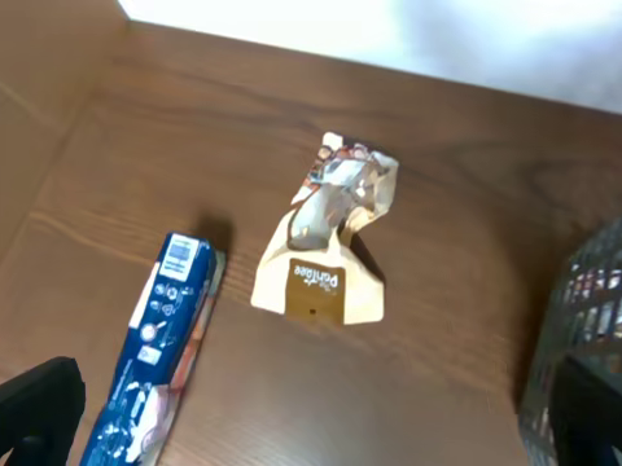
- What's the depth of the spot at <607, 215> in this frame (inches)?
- 18.8in
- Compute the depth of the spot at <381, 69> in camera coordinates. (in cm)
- 56.9cm
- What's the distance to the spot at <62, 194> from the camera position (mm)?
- 571mm
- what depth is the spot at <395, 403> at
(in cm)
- 44.3cm
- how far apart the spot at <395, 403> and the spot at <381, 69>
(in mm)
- 416mm
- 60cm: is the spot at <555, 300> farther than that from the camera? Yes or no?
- no
